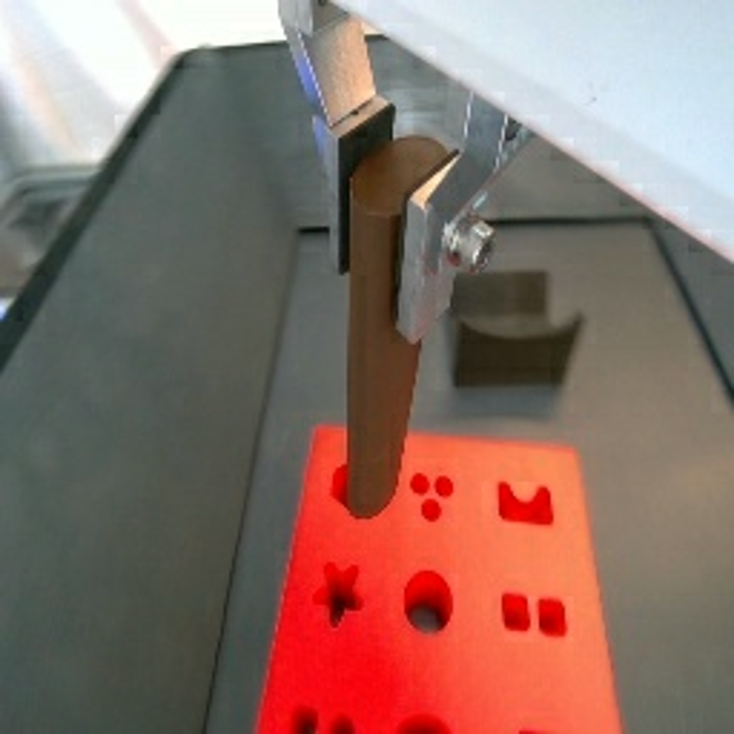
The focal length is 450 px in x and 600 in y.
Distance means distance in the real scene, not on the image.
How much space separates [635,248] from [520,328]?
210 mm

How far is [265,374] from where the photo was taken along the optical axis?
0.507 metres

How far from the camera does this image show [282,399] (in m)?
0.500

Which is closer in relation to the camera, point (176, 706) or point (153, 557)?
point (176, 706)

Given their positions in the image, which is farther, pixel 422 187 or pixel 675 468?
pixel 675 468

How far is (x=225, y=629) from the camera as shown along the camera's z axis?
37.4 centimetres

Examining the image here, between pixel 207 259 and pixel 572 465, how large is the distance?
40.0 centimetres

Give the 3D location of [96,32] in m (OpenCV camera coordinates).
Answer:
(-0.416, -0.402, 0.705)

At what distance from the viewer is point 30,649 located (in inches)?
10.90

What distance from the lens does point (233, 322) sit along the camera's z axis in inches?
19.57

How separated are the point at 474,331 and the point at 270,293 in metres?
0.256

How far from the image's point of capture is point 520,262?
594mm

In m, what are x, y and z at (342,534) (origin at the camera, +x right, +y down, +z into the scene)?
(-0.013, 0.098, 0.358)

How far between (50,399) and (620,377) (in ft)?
1.764

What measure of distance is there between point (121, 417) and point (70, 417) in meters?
0.038

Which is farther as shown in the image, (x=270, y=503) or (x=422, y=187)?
(x=270, y=503)

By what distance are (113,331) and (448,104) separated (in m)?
0.487

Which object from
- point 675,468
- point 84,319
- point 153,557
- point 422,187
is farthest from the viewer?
point 675,468

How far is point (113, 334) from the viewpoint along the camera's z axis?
1.274ft

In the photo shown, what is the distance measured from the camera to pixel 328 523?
36.4cm

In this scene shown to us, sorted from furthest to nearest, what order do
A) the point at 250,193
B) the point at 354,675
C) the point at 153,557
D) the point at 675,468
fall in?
the point at 250,193, the point at 675,468, the point at 153,557, the point at 354,675

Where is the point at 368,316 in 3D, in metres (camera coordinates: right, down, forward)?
(0.003, -0.013, 0.141)

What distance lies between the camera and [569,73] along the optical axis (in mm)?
66
